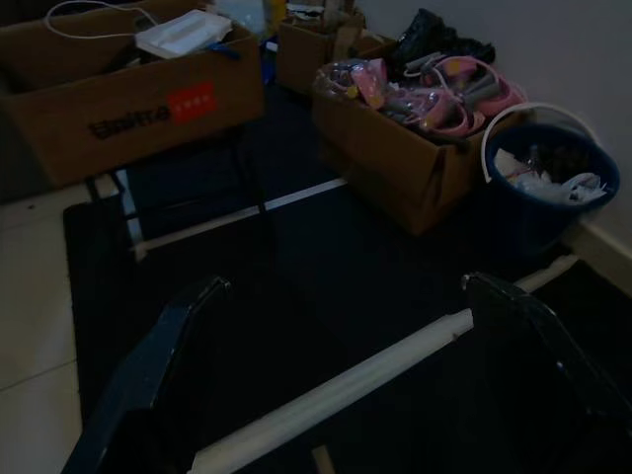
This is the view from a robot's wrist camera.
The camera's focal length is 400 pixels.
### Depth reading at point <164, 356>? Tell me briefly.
Close to 2.8 inches.

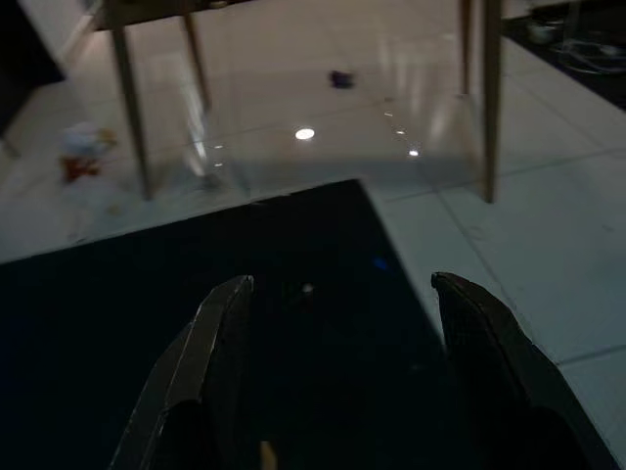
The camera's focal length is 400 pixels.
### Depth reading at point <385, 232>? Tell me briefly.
Close to 40.0 inches.

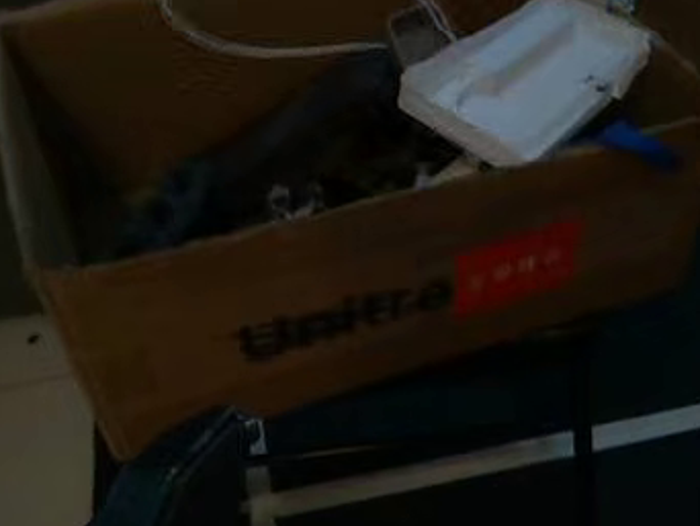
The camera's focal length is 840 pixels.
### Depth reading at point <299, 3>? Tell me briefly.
Close to 27.2 inches.

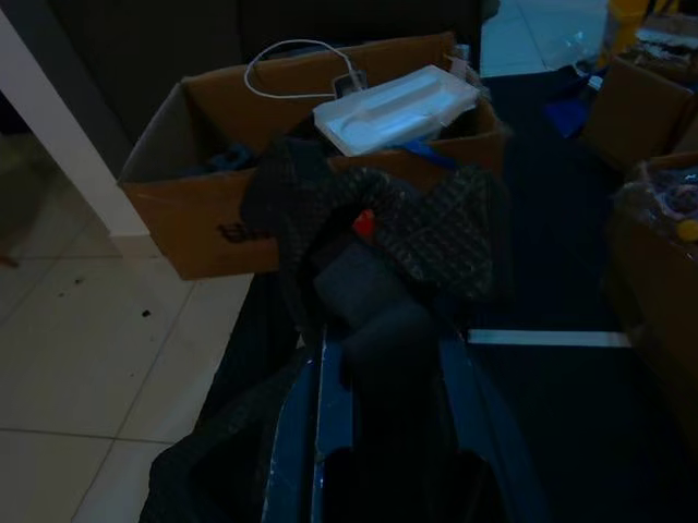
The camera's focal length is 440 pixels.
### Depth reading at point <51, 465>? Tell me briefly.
Close to 36.5 inches.

